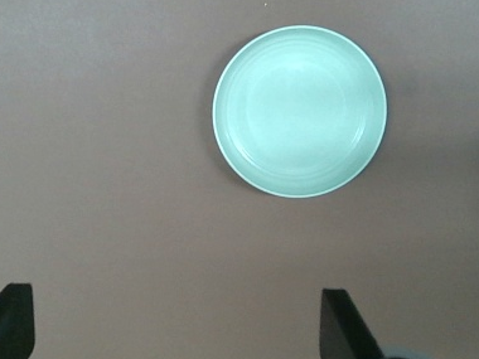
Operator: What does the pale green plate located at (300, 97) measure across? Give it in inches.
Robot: Approximately 7.3 inches.
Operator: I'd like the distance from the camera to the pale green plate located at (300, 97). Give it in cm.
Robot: Roughly 53.6 centimeters.
